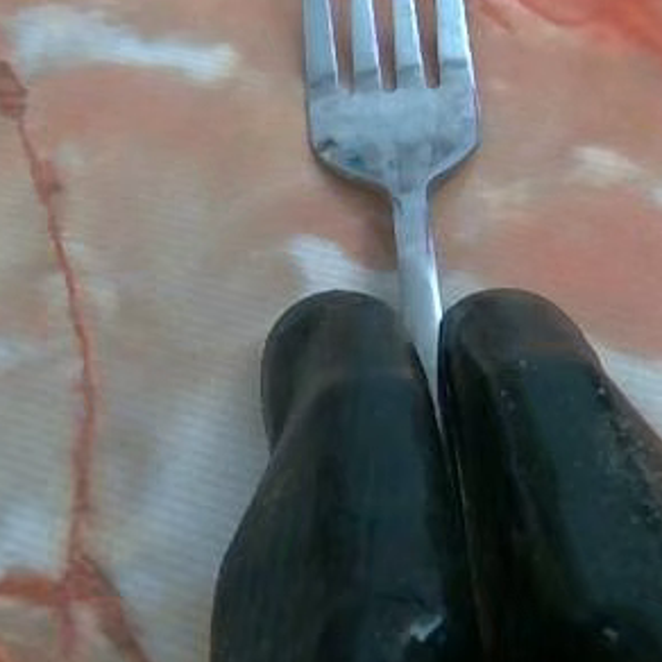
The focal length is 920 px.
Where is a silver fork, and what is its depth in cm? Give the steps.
Pixel: (395, 139)
Opposite edges: (308, 127), (478, 115)
Apparent size = sqrt((478 - 308)^2 + (127 - 115)^2) = 170 px
Physical size: about 2.4 cm
Depth = focal length * physical size / apparent size = 920 * 2.4 / 170 = 13.0 cm
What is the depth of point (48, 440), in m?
0.105
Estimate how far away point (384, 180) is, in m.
0.121
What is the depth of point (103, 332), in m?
0.111
